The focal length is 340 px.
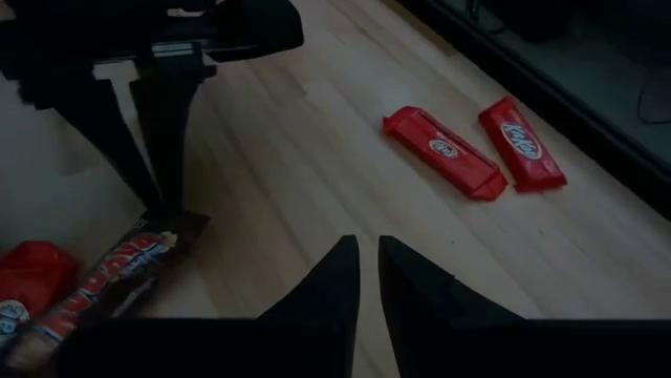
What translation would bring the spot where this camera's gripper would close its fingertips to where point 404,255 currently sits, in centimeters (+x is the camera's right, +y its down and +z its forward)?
(0.6, -0.2, -2.0)

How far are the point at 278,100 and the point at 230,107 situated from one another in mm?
35

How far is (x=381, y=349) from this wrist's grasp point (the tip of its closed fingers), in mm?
79

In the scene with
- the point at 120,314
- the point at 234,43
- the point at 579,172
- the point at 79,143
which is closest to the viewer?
the point at 120,314

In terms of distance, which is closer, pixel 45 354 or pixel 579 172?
pixel 45 354

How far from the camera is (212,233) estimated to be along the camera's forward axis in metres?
0.19

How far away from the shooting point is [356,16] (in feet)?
1.06

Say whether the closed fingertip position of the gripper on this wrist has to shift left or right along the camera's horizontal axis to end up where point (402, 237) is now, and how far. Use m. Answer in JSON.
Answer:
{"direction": "right", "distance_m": 0.026}

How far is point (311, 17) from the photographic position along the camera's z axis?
12.39 inches

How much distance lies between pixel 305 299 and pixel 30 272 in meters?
0.17

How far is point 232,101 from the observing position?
24.4 centimetres

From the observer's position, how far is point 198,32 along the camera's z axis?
165 millimetres

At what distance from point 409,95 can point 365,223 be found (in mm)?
124

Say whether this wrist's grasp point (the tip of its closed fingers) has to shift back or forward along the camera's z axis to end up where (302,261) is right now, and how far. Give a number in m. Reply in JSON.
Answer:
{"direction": "forward", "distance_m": 0.075}

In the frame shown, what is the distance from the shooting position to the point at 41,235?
0.17 m

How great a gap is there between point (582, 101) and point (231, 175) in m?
0.27

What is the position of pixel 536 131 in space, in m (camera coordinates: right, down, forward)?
(0.154, -0.046, 0.264)

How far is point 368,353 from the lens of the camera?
162 millimetres

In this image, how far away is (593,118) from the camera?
0.835ft

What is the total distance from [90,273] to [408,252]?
0.14 m

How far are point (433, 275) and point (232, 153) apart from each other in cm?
17.3

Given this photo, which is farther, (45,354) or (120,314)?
(120,314)

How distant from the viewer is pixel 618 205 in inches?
9.14

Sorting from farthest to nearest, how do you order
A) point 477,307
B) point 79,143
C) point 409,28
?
point 409,28
point 79,143
point 477,307

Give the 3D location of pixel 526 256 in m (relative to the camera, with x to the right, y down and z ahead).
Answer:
(0.112, 0.039, 0.202)

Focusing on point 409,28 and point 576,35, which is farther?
point 576,35

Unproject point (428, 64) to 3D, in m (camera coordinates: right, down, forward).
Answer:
(0.078, -0.110, 0.295)
